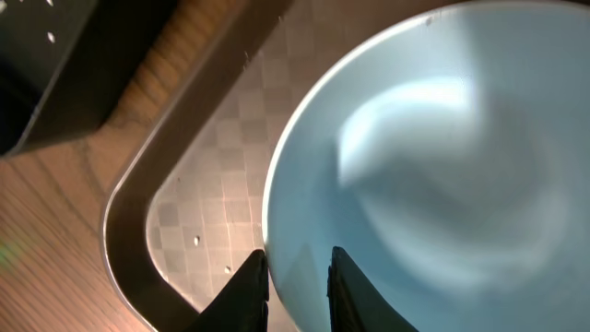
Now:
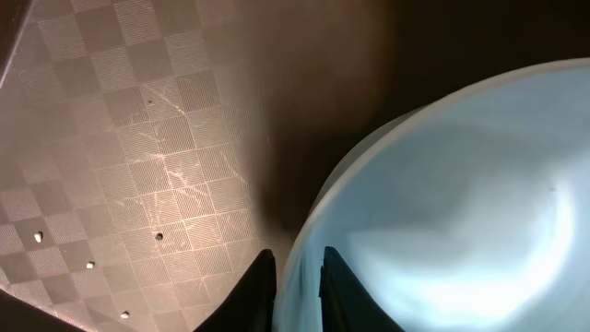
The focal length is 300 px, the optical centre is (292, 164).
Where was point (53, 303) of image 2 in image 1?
[191, 294]
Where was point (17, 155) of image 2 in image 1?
[197, 178]
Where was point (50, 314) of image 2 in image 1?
[186, 301]
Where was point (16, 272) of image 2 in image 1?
[172, 263]
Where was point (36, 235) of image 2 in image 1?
[193, 238]
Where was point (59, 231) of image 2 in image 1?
[210, 238]
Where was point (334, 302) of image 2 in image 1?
on the gripper
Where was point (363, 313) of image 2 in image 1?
on the gripper
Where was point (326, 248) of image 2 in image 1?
on the gripper
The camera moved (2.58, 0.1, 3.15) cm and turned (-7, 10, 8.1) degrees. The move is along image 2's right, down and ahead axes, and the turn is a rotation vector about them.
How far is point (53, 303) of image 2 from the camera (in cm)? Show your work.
Same point in image 1: (191, 294)
Lens distortion: small
Corrected for the turn = (191, 294) rotated by (7, -10, -8.1) degrees = (153, 277)
Parallax in x = 153 - 53 = 100 px
Pixels from centre = 153 - 292 = -139 px
Depth = (focal length * move right - pixels from centre * move ahead) / parallax = (300 * 2.58 - (-139) * 3.15) / 100 = (774 - (-437.85)) / 100 = 1211.85 / 100 = 12.1 cm
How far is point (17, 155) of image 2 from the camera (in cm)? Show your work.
Same point in image 1: (197, 178)
Lens distortion: small
Corrected for the turn = (197, 178) rotated by (7, -10, -8.1) degrees = (136, 159)
Parallax in x = 136 - 17 = 119 px
Pixels from centre = 136 - 292 = -156 px
Depth = (focal length * move right - pixels from centre * move ahead) / parallax = (300 * 2.58 - (-156) * 3.15) / 119 = (774 - (-491.4)) / 119 = 1265.4 / 119 = 10.6 cm
